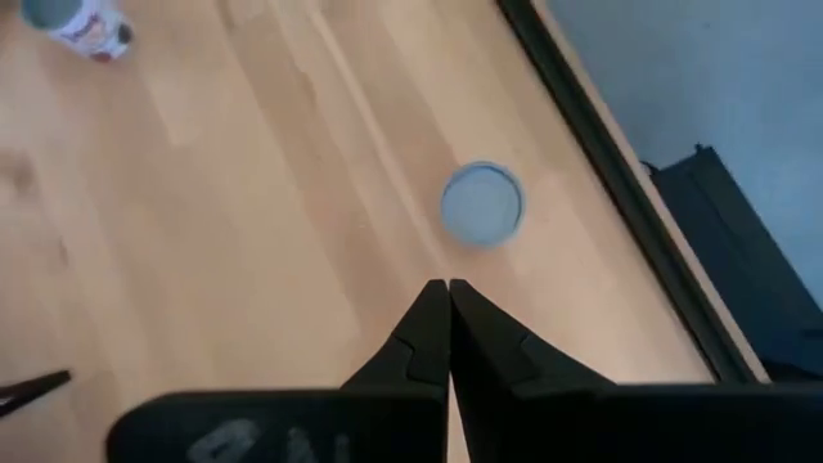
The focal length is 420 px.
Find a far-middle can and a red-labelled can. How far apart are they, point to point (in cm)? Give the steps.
Far-middle can: at (482, 203), depth ≈ 31.1 cm
Red-labelled can: at (79, 23), depth ≈ 37.0 cm
Offset across the image ≈ 38.8 cm
Depth offset = 37.0 - 31.1 = 5.9 cm
Distance = sqrt(offset across the image^2 + depth offset^2) = sqrt(38.8^2 + 5.9^2) = 39.2 cm
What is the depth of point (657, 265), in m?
0.34
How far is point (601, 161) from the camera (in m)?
0.35
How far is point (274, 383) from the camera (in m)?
0.37
